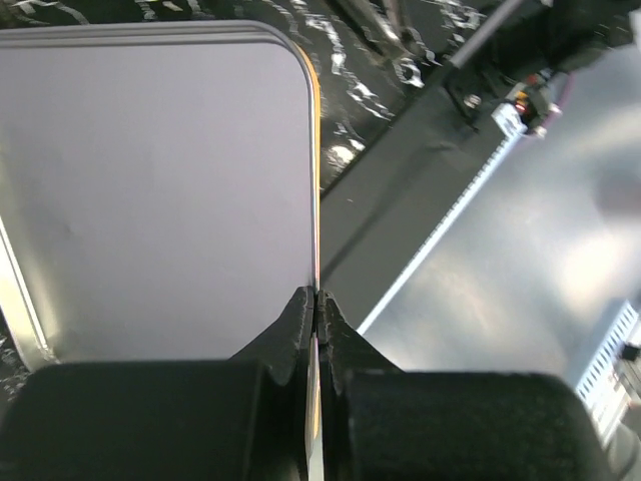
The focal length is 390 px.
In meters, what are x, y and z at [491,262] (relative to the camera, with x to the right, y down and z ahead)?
(0.206, 0.022, 0.474)

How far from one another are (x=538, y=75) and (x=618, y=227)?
27.7cm

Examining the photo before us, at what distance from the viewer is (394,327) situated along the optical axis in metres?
0.42

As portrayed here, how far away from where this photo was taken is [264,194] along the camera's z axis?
13.1 cm

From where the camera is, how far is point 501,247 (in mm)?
481

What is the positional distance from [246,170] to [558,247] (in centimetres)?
52.3

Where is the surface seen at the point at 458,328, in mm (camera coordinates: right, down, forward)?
(160, 98, 456)

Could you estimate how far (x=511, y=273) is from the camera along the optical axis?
1.602ft

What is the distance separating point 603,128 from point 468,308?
0.35 meters

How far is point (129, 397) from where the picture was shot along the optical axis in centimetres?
3.2

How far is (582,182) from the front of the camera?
540 mm

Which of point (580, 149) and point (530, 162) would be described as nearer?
point (530, 162)

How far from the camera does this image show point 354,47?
38.9 centimetres

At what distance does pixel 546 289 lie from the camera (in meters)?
0.52

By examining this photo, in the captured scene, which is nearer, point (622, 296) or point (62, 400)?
point (62, 400)

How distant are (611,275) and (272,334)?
0.65 m

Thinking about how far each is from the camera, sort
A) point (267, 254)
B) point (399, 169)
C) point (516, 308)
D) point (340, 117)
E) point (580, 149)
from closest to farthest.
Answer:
point (267, 254) → point (340, 117) → point (399, 169) → point (516, 308) → point (580, 149)

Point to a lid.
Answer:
(160, 190)
